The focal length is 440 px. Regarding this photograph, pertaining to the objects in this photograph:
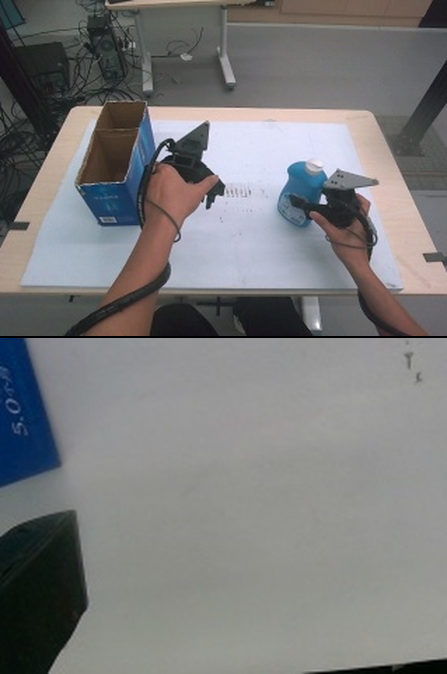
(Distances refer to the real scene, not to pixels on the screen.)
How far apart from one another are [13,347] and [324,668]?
0.764 ft

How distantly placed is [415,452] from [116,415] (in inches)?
5.95

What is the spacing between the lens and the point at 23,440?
20.1 centimetres

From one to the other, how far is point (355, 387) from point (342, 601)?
0.113 m

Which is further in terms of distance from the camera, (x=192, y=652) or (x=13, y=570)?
(x=192, y=652)

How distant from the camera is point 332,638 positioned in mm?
244

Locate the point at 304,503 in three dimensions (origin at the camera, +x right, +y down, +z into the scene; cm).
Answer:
(4.2, -0.2, 22.6)

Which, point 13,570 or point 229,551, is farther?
point 229,551

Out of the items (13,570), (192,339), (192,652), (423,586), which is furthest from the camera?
(192,652)

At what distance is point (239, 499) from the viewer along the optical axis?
0.229m

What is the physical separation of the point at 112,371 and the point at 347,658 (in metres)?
0.200

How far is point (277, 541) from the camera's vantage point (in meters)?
0.233

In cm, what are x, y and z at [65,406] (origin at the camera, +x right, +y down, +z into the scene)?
(-8.1, -5.1, 22.6)

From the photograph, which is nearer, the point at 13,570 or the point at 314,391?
the point at 13,570

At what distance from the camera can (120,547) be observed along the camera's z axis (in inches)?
9.57

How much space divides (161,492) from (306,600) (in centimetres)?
9.8

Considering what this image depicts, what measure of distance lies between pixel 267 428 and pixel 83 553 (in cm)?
12.3

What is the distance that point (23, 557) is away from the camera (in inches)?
3.00

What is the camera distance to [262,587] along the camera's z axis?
0.241 m

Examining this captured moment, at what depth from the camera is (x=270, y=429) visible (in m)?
0.218

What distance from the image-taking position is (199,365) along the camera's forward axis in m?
0.213

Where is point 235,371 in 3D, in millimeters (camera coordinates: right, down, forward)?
(6, -66, 212)

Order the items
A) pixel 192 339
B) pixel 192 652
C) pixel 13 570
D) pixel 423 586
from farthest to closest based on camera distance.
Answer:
pixel 192 652 > pixel 423 586 > pixel 192 339 > pixel 13 570
